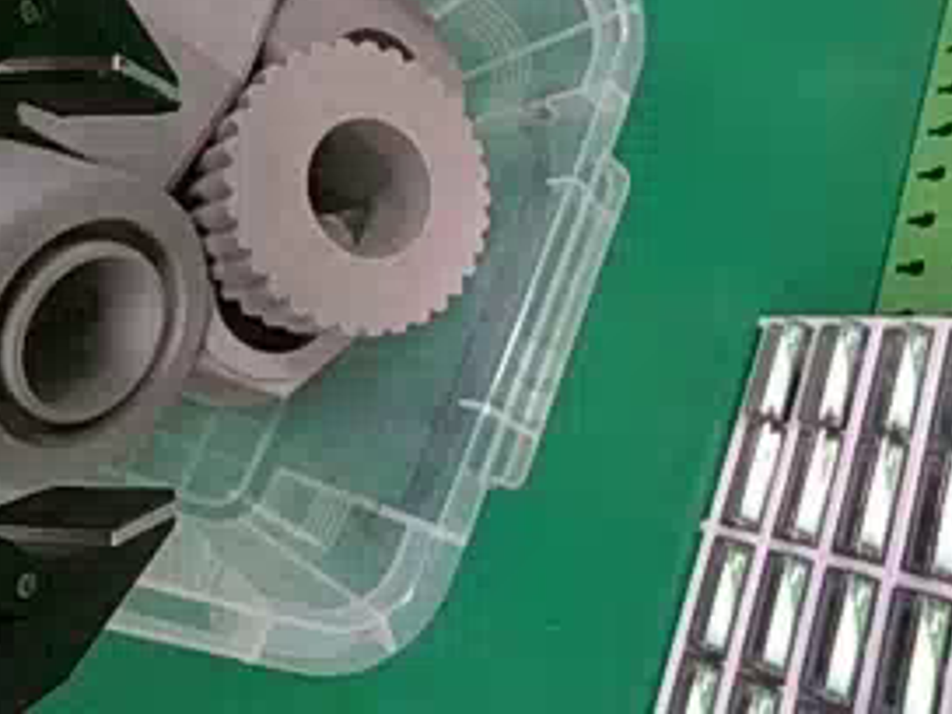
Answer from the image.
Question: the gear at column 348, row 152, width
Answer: Roughly 11.1 centimeters.

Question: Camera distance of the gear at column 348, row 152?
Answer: 30.1 centimeters.

